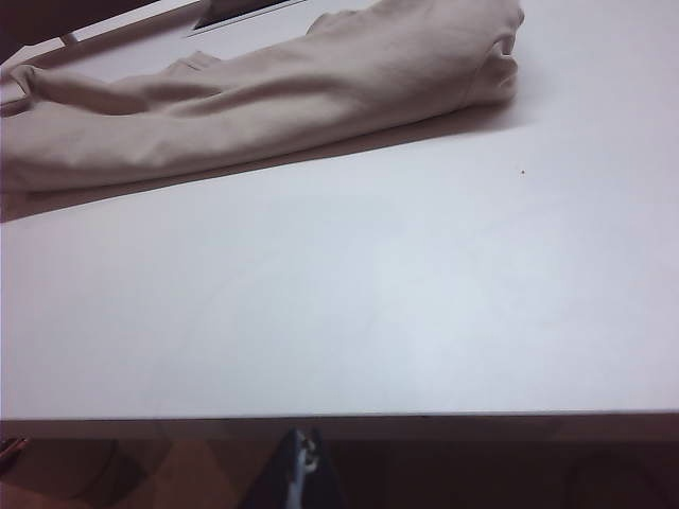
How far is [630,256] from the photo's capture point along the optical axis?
217mm

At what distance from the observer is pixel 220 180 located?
376 millimetres

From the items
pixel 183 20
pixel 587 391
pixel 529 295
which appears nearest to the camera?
pixel 587 391

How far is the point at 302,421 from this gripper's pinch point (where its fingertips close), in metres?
0.13

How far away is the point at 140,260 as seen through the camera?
0.34m

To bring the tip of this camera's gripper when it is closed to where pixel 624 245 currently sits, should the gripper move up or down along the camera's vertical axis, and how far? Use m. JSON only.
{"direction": "up", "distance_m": 0.041}

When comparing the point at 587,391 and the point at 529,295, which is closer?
the point at 587,391

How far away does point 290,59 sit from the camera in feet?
1.47

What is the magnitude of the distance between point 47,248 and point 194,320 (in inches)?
7.65

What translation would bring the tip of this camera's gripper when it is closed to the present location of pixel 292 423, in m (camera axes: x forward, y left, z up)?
(0.123, 0.015, -0.040)

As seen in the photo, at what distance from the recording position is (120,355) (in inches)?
10.93

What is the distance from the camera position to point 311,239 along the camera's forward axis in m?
0.29

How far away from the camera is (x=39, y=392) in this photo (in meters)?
0.28

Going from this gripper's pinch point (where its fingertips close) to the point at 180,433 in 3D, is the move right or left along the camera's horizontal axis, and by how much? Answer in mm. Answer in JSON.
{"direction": "left", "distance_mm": 72}

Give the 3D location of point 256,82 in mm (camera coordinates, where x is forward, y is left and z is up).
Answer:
(402, 74, 142)

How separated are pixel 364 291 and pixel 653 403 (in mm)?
132

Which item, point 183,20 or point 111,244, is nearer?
point 111,244

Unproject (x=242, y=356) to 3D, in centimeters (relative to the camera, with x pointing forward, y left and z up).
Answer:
(24.8, 5.3, -5.3)

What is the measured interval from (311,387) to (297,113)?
0.707ft

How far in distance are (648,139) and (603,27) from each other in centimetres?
13.9

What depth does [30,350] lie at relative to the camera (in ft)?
1.01

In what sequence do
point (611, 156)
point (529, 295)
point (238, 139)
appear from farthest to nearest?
point (238, 139) > point (611, 156) > point (529, 295)

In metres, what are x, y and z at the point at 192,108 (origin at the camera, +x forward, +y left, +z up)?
(0.448, 0.142, 0.134)

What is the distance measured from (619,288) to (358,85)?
21.2 centimetres

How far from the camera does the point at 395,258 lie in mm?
261

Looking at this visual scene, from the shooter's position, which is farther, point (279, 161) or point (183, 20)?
point (183, 20)

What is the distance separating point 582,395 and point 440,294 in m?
0.08
